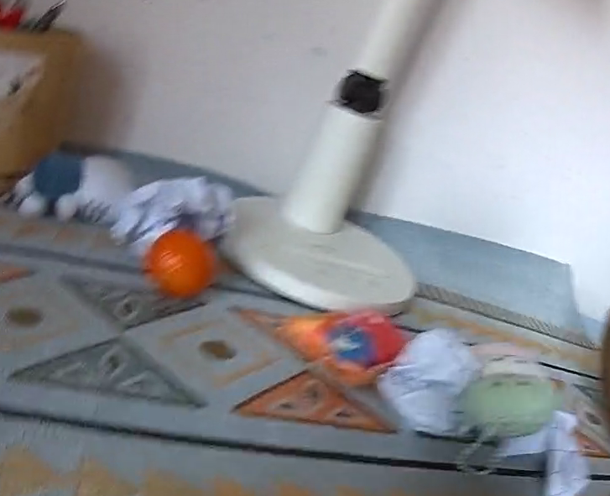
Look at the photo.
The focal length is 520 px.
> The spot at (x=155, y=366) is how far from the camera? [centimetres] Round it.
Approx. 23 cm.
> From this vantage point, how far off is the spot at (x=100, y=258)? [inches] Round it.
Approx. 12 in.
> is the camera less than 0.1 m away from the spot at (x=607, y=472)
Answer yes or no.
No.
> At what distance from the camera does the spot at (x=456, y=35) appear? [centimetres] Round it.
Approx. 43 cm.
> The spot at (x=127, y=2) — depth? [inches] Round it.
Approx. 15 in.
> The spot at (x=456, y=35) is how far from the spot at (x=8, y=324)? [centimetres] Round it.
Approx. 42 cm.
